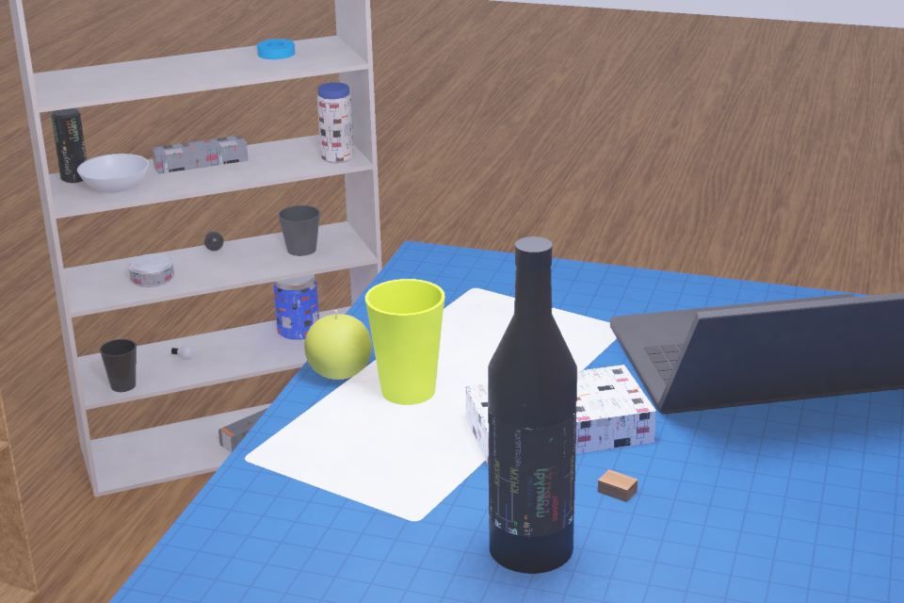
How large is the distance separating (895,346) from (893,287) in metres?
2.267

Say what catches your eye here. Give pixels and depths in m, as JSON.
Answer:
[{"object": "cup", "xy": [406, 337], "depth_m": 1.472}, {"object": "bottle", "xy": [532, 426], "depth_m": 1.193}]

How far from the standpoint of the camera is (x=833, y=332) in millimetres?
1395

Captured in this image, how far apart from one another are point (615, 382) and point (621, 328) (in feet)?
0.566

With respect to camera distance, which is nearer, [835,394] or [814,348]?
[814,348]

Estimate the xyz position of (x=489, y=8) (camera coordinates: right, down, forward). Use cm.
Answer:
(15.5, -121.9, 596.5)

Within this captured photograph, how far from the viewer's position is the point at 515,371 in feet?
3.873

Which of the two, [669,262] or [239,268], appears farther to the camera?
[669,262]

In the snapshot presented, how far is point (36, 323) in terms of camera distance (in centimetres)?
351.9

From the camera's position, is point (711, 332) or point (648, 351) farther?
point (648, 351)

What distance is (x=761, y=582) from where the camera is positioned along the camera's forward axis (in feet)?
4.086

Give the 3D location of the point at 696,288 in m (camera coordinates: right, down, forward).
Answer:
(0.298, -0.016, 1.752)

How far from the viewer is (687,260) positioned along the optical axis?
377.1cm

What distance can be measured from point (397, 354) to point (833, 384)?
45.6 cm

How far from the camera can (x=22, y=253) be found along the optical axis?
152.87 inches

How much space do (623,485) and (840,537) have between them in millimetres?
201

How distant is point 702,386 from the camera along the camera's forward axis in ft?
4.771

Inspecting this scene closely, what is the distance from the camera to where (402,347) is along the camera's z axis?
147.8 centimetres
